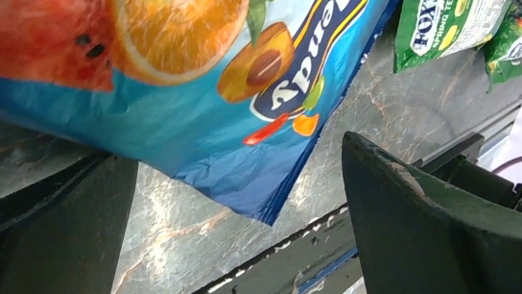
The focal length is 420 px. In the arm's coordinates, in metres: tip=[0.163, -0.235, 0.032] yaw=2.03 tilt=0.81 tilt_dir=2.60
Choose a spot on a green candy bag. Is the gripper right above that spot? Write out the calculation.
Green candy bag: pixel (457, 3)
Going straight down, the gripper lands at: (236, 143)
Gap right in the image ≈ 0.180 m
Gap up in the image ≈ 0.017 m
Image right, in the arm's axes = (cos(yaw), sin(yaw)) = (cos(2.03), sin(2.03)) = (-0.443, 0.896)
Image up, in the arm's axes = (-sin(yaw), cos(yaw)) = (-0.896, -0.443)
Move = gap right × image right + gap up × image up = 0.180 × (-0.443, 0.896) + 0.017 × (-0.896, -0.443) = (-0.095, 0.154) m
Target = tip + move = (0.163, -0.235) + (-0.095, 0.154) = (0.068, -0.081) m
Length of the move = √((-0.095)² + 0.154²) = 0.181 m
Lined up (within 0.02 m)? 0.181 ≥ 0.02, so no
